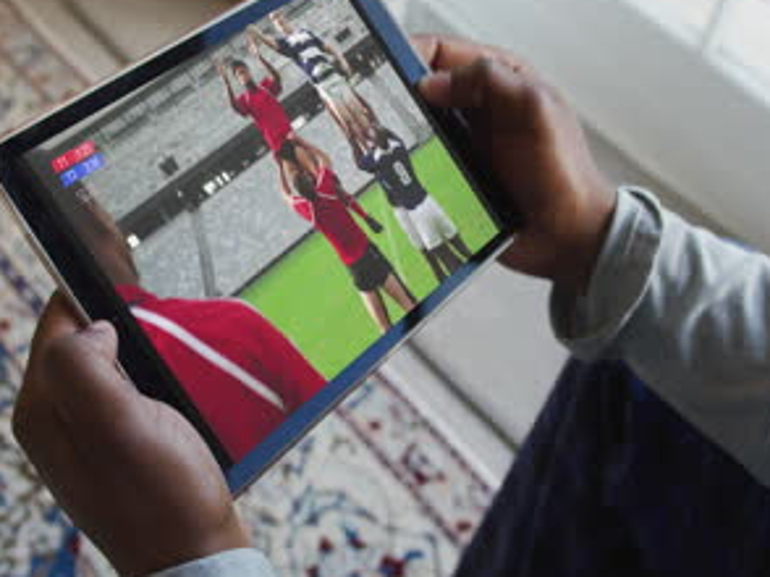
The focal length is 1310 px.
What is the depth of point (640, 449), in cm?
74.0
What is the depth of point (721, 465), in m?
0.711
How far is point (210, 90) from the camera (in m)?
0.693
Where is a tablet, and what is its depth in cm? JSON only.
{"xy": [257, 208], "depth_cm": 70.1}
